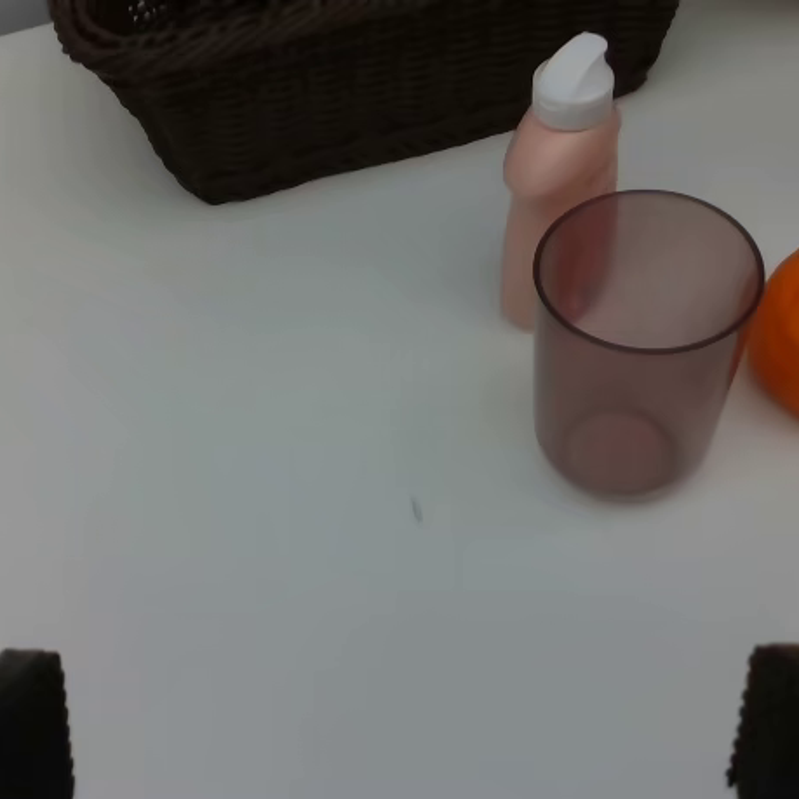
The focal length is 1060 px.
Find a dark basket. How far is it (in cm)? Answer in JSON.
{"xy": [260, 96], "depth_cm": 45.8}
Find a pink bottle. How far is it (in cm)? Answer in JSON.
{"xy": [563, 155], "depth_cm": 38.4}
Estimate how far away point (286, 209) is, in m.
0.501
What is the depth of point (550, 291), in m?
0.355
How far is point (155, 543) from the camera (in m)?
0.401
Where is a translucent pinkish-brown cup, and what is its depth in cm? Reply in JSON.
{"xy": [648, 277], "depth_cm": 37.8}
